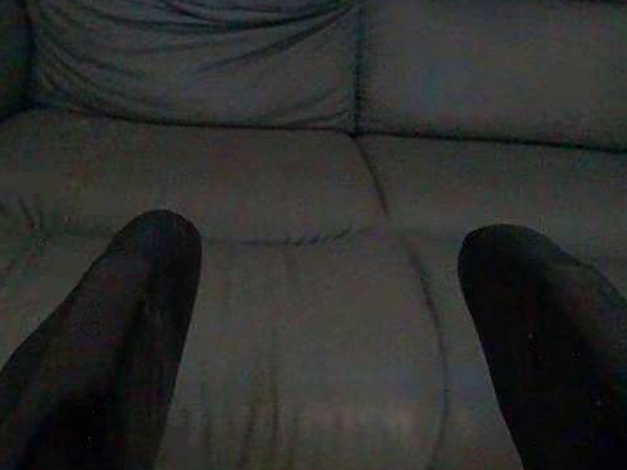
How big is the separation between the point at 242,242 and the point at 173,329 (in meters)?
0.471

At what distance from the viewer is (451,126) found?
2.760ft

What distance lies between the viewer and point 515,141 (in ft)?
2.824

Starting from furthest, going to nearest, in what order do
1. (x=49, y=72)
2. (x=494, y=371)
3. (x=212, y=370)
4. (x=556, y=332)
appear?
(x=49, y=72) > (x=212, y=370) > (x=494, y=371) > (x=556, y=332)

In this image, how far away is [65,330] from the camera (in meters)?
0.063

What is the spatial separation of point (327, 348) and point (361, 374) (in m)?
0.034

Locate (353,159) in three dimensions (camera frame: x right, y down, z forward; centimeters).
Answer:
(5.5, -10.4, 74.0)

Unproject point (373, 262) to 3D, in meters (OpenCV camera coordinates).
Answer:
(0.059, 0.027, 0.536)

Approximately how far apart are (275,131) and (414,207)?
0.243m

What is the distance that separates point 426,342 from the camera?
0.466 m

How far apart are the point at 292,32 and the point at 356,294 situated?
1.460 ft

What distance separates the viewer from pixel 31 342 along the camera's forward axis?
6.3cm

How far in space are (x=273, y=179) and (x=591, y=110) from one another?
553mm

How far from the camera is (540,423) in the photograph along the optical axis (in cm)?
7.8

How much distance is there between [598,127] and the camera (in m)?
0.869

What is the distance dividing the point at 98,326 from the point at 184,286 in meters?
0.028

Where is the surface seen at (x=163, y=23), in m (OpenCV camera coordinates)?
(-0.205, -0.289, 0.715)

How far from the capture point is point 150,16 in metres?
0.709

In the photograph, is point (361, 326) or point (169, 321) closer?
point (169, 321)

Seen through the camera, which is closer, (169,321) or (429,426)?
(169,321)

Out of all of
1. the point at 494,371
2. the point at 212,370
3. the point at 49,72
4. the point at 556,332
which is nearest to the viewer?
the point at 556,332

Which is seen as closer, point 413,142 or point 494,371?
point 494,371

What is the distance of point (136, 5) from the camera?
704 millimetres
